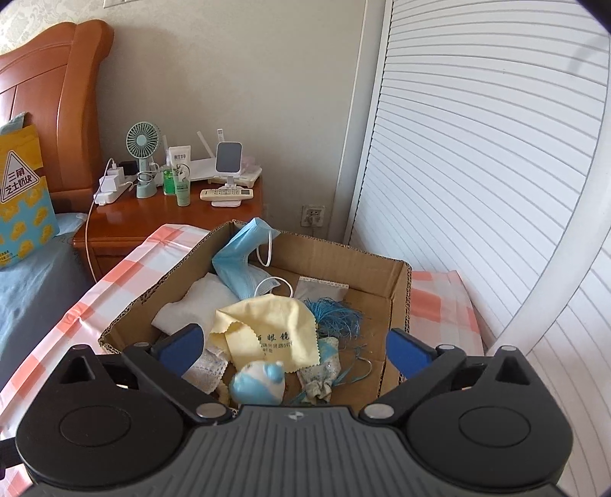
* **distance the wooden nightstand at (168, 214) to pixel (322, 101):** 0.570 meters
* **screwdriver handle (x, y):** not in this picture
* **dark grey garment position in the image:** dark grey garment not found
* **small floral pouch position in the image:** (321, 377)
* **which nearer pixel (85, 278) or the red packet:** red packet not found
